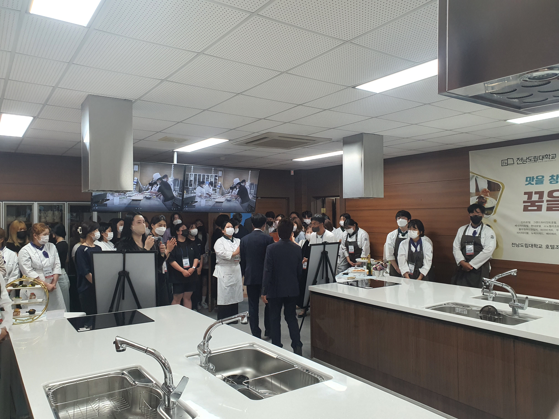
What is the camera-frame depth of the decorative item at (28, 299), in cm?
347.5
